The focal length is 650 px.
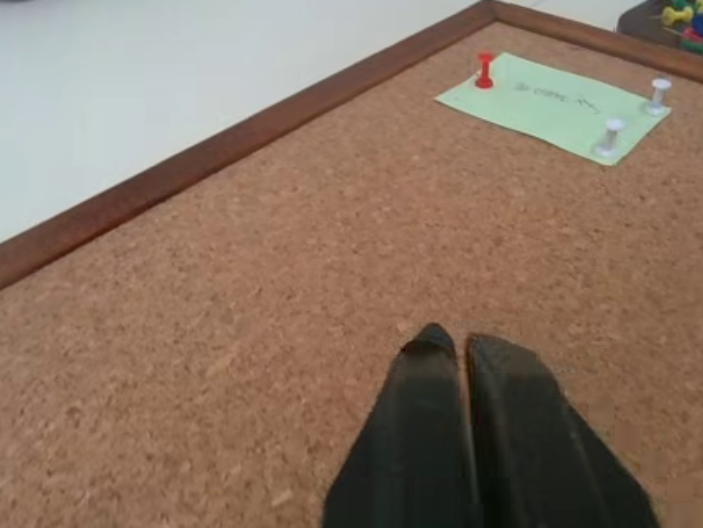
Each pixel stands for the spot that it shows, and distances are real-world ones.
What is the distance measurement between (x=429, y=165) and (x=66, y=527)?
0.149 metres

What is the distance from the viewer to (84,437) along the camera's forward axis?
148mm

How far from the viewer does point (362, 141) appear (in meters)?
0.235

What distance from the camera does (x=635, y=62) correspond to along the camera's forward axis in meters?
0.266

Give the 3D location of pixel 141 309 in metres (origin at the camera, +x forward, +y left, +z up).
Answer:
(0.178, 0.056, -0.013)

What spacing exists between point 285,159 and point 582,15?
0.676 feet

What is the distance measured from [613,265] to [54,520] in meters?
0.150

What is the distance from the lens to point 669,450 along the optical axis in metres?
0.131

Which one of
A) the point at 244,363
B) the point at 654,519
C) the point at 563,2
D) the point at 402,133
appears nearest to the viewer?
the point at 654,519

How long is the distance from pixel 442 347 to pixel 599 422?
0.067 metres

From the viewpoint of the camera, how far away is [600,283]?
17.0cm

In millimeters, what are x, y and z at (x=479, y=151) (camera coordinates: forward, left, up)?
(224, -45, 39)

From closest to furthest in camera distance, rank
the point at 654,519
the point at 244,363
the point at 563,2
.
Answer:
the point at 654,519, the point at 244,363, the point at 563,2

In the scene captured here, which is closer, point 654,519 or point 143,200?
point 654,519

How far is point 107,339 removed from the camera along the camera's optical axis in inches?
6.72

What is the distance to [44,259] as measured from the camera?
197 mm

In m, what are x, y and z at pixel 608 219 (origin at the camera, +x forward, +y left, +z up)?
(0.190, -0.078, 0.013)

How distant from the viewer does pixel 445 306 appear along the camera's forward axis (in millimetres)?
169

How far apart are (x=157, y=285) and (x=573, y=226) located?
0.399ft

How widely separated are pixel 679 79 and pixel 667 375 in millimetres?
159

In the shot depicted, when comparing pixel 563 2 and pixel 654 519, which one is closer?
pixel 654 519

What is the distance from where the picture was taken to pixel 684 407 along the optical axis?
0.453ft

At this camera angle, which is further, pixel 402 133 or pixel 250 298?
pixel 402 133
